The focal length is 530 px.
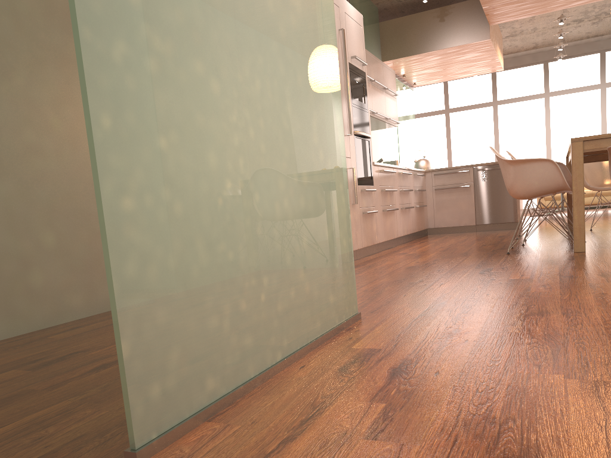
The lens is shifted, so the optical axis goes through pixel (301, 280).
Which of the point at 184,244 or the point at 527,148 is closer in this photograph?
the point at 184,244

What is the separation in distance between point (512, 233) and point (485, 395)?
5.49m

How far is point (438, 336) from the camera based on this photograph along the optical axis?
5.92 feet

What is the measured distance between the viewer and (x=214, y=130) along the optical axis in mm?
1301

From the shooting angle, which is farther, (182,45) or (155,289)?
(182,45)

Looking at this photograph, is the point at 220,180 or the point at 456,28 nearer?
the point at 220,180

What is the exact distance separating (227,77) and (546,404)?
1094mm

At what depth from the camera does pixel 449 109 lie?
11.8m

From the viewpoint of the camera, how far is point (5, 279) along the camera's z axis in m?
2.47

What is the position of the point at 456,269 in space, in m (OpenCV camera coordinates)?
(1.02, -0.07, 3.46)

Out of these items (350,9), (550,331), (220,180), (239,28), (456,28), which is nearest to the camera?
(220,180)

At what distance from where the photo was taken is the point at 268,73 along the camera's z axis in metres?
1.56

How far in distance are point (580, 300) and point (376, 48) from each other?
21.6ft

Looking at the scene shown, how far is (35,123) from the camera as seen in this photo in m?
2.64

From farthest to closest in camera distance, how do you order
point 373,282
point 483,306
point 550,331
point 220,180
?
point 373,282 → point 483,306 → point 550,331 → point 220,180

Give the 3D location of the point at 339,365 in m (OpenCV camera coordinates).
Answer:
(0.11, 0.25, 1.57)

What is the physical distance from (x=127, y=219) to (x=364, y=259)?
3774 mm

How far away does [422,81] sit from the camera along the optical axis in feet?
31.2

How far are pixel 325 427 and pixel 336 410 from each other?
0.09m

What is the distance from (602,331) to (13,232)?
8.23 feet

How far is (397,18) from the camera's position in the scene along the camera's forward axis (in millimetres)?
7800

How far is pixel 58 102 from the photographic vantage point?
2.76 metres

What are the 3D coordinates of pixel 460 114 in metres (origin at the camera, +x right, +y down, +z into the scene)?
(3.56, -3.71, 11.75)
